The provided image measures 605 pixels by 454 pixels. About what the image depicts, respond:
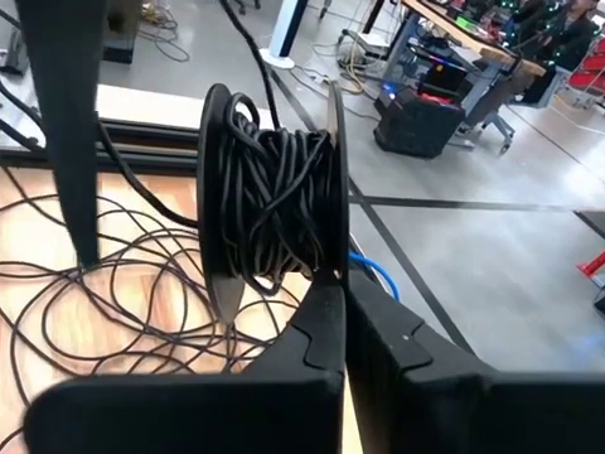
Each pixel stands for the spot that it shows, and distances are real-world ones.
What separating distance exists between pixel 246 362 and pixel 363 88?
133.13 inches

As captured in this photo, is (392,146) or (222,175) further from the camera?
(392,146)

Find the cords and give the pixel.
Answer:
(272, 207)

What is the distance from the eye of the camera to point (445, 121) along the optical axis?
2702mm

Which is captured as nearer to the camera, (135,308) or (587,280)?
(135,308)

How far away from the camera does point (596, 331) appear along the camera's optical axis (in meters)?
2.07

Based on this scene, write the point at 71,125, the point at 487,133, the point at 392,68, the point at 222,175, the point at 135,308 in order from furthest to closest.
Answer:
1. the point at 487,133
2. the point at 392,68
3. the point at 135,308
4. the point at 222,175
5. the point at 71,125

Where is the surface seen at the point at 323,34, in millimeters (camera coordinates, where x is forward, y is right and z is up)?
(4060, 208, 1933)

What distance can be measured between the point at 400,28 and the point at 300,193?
3.69m

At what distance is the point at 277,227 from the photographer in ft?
0.37

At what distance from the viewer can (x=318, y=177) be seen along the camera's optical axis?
0.391 ft

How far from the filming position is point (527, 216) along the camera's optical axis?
9.093 ft

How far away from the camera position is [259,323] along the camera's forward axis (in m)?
0.35

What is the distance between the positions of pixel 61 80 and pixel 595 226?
378.1 cm

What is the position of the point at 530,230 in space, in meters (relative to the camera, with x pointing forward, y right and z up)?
(2.625, 1.477, -0.020)

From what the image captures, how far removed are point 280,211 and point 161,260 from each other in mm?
277

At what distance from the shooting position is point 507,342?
1743mm

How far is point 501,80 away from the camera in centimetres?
283.9
